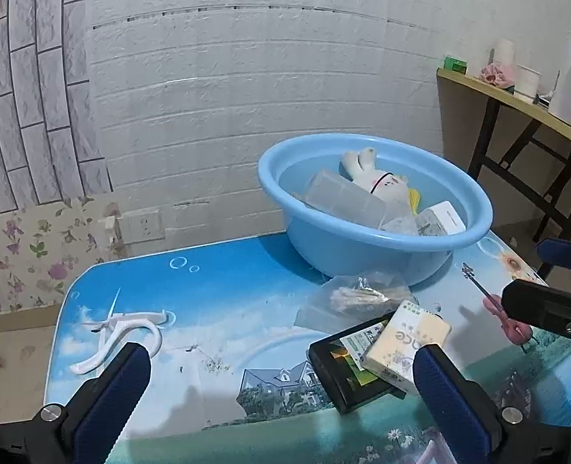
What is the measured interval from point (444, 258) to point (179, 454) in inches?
11.27

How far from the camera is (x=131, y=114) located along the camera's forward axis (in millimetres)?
602

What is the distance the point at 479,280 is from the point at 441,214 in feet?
0.425

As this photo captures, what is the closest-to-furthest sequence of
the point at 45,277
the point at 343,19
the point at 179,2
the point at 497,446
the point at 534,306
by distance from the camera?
1. the point at 497,446
2. the point at 534,306
3. the point at 179,2
4. the point at 343,19
5. the point at 45,277

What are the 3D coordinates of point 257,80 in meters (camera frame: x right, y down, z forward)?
(-0.061, -0.346, 0.652)

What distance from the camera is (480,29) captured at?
2.243 feet

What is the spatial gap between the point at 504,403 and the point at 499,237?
4.618ft

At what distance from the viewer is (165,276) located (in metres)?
0.316

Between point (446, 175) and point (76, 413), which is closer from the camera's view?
point (76, 413)

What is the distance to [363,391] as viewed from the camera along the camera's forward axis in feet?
0.638

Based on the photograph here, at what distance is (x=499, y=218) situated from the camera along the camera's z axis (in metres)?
1.268

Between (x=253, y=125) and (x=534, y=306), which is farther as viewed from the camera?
(x=253, y=125)

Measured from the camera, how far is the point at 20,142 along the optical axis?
1.718 feet

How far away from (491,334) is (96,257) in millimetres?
909

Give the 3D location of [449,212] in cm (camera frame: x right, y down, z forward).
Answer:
(16.0, -2.1, 27.6)

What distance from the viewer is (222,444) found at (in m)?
0.178

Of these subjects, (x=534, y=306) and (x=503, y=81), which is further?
(x=503, y=81)

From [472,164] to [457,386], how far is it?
0.996m

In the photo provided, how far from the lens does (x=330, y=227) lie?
23.2 cm

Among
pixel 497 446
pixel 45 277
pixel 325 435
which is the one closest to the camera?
pixel 497 446

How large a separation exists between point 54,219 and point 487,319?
92.0 centimetres

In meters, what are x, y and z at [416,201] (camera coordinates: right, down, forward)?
(0.175, -0.042, 0.393)

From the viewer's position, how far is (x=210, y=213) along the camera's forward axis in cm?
81.8
